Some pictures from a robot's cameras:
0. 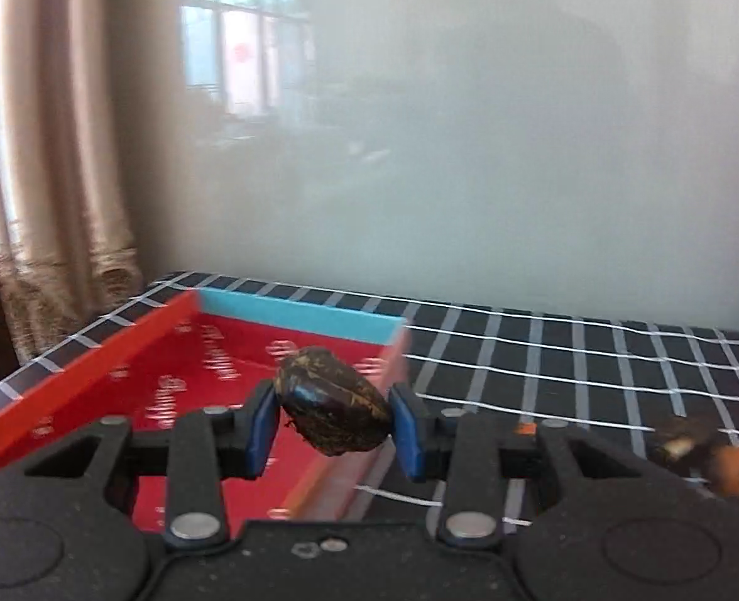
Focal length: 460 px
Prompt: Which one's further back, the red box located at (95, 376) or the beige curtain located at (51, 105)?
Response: the beige curtain

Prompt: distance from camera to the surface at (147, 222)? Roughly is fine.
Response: 24 inches

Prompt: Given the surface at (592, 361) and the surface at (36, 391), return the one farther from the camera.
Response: the surface at (592, 361)

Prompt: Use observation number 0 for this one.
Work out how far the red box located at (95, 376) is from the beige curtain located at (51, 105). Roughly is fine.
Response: 16 inches

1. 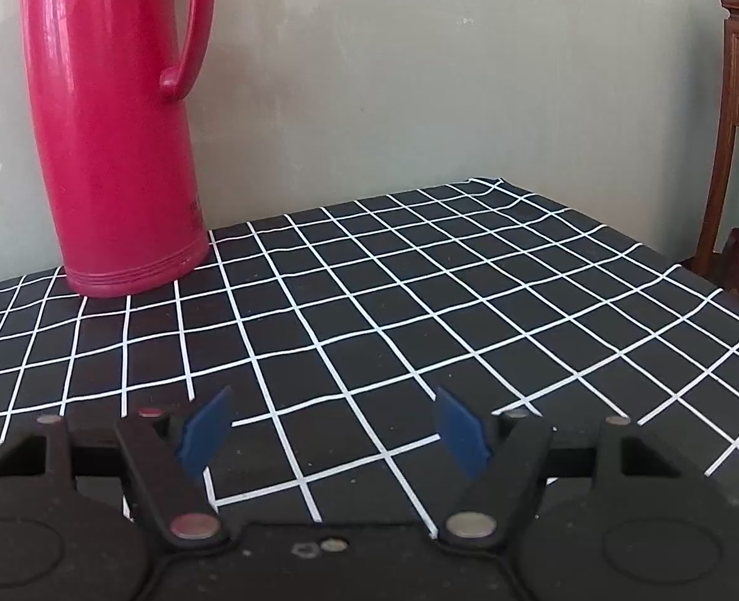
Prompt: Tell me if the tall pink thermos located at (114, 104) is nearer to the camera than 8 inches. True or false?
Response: false

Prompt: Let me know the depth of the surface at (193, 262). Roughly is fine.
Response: 14 inches

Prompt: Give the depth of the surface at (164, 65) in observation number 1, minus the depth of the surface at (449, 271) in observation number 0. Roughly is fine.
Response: -8 inches

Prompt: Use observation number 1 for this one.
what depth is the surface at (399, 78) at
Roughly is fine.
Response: 19 inches

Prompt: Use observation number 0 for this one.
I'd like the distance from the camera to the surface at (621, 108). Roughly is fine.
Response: 14 inches

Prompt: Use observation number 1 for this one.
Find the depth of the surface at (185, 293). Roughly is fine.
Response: 13 inches

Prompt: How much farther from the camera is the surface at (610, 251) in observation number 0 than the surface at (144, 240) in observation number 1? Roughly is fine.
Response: 4 inches

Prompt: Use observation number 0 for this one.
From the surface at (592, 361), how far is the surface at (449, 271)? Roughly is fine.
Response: 7 inches

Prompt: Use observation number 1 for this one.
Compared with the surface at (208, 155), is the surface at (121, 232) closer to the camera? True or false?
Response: true

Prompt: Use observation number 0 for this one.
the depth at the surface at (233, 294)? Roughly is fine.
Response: 13 inches

